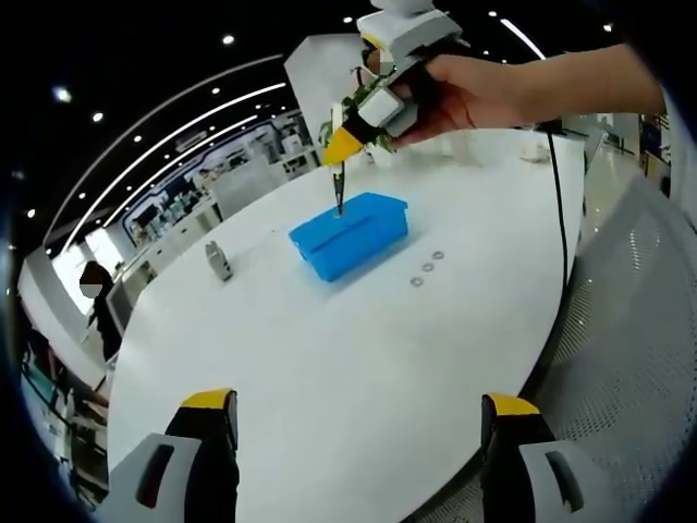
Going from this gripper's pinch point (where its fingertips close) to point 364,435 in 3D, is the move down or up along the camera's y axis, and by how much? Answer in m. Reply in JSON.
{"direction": "down", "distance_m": 0.068}

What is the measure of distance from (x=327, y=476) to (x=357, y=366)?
0.111m

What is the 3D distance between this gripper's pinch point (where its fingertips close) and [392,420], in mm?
77

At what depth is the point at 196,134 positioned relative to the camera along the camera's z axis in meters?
3.148

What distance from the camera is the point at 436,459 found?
0.128 meters

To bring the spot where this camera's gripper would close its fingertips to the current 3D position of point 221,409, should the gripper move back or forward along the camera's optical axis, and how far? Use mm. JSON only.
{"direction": "back", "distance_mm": 41}

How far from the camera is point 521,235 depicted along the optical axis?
27.7cm

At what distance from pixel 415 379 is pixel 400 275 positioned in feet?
0.469

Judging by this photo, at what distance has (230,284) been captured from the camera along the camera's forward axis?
419mm

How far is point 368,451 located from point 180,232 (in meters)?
2.633

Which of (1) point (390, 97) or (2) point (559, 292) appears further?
(2) point (559, 292)

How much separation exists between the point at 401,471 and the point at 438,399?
0.068 m

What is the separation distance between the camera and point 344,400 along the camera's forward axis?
18.9cm

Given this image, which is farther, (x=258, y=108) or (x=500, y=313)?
(x=258, y=108)

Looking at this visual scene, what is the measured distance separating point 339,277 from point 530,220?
0.328 metres

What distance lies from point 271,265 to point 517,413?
0.432m

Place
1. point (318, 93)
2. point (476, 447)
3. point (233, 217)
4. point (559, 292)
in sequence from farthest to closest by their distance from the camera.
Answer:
point (318, 93), point (233, 217), point (559, 292), point (476, 447)

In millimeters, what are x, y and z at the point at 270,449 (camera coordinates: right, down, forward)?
(-85, 158, 163)

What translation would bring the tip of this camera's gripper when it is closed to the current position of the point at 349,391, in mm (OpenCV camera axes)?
(-14, 43, 80)

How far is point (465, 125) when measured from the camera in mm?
163

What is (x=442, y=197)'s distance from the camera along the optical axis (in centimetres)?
43.0

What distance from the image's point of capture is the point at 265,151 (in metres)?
2.629

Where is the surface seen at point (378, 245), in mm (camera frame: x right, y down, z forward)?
(26, -53, 338)

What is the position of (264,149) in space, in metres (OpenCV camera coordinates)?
(-1.347, -1.836, 2.616)

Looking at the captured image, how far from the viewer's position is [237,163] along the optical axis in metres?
4.024

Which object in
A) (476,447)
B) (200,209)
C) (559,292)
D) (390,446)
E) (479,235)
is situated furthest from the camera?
(200,209)
